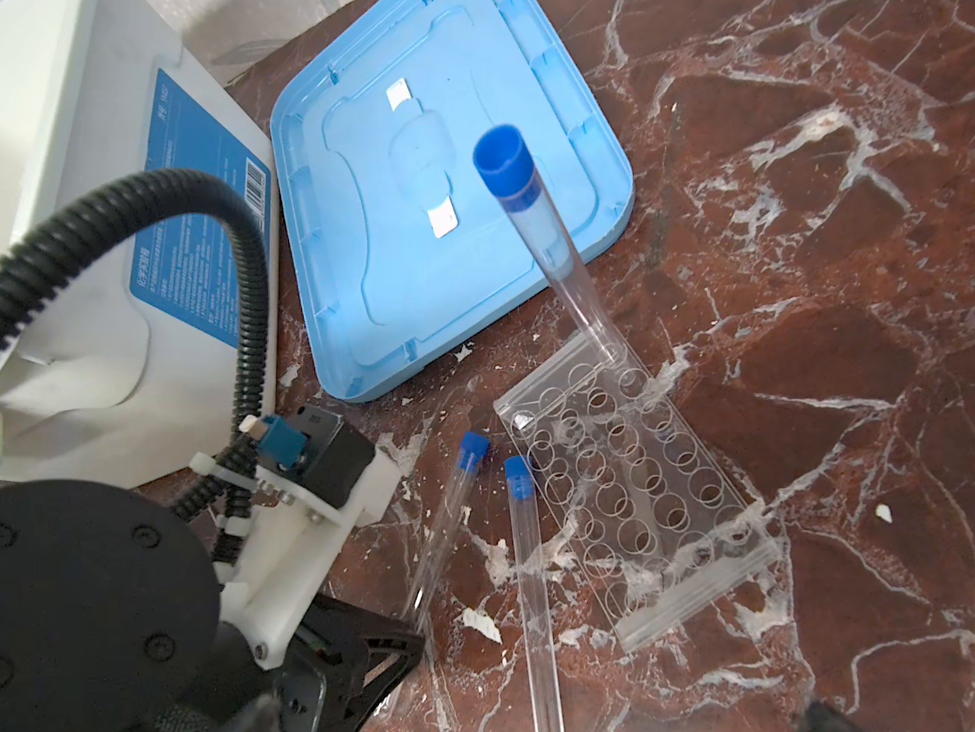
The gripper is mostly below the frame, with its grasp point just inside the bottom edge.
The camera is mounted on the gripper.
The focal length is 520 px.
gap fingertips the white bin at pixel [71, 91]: 39.1 cm
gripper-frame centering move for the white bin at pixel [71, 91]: 25.0 cm to the left, then 11.5 cm up
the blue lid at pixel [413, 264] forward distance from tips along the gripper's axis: 32.3 cm
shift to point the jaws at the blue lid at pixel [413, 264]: 7.9 cm to the left, then 1.8 cm up
